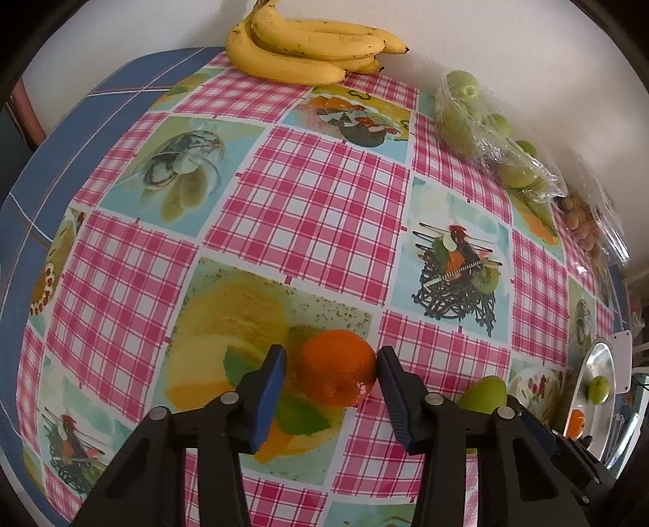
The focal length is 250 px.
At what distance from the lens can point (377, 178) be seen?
18.4cm

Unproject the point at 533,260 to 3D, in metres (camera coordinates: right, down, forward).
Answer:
(0.218, -0.027, 0.200)

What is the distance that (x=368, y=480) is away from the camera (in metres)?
0.12

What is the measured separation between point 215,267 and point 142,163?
133 millimetres

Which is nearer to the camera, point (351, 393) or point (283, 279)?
point (351, 393)

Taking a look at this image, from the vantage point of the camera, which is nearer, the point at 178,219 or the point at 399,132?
the point at 178,219

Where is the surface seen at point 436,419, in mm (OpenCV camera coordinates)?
(32, 40, 63)

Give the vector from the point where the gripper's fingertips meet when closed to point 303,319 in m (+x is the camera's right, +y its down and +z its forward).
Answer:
(-0.015, -0.015, 0.014)

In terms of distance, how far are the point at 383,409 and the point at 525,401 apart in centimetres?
14.8

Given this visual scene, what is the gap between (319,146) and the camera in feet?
0.60

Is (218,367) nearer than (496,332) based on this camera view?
Yes

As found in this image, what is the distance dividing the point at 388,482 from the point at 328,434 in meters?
0.06

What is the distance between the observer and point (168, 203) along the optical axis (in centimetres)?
14.8

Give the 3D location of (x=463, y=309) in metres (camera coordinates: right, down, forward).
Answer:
(0.100, 0.018, 0.167)

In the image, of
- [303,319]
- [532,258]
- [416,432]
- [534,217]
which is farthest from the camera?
[534,217]

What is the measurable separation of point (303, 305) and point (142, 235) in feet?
0.41

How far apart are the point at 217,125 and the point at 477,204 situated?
0.828 feet

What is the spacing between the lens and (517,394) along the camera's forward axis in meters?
0.16

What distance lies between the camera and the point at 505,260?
0.622 feet

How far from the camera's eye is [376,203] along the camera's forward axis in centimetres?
17.7

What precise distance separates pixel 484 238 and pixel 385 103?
0.19 metres

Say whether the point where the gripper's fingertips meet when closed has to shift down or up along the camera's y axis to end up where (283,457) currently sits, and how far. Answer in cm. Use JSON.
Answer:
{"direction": "down", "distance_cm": 6.5}

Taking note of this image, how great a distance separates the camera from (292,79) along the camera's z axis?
0.20 meters

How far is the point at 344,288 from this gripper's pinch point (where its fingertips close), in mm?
42

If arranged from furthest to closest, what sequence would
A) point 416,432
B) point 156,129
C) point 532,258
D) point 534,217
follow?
point 534,217 → point 532,258 → point 156,129 → point 416,432

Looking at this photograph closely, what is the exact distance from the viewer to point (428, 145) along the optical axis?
21.3cm

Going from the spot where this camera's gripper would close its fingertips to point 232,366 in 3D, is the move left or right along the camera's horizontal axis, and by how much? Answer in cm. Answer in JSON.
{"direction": "left", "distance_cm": 5.5}
